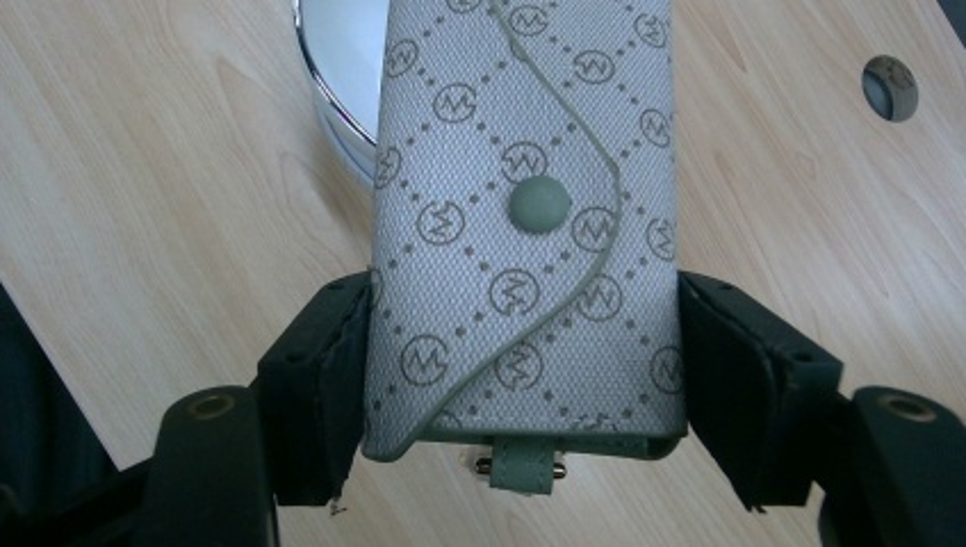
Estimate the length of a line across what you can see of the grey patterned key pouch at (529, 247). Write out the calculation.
Real size: about 5.2 cm
Endpoints: (374, 247), (673, 247)
Size in pixels = 673 - 374 = 299 px
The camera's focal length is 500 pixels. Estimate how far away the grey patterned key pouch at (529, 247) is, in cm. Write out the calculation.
Depth = focal length * real size / size in pixels = 500 * 5.2 / 299 = 8.7 cm
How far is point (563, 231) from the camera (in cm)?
8.5
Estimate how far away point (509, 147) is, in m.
0.088
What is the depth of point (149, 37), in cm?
24.0
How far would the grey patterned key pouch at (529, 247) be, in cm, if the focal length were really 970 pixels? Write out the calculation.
Depth = focal length * real size / size in pixels = 970 * 5.2 / 299 = 16.9 cm
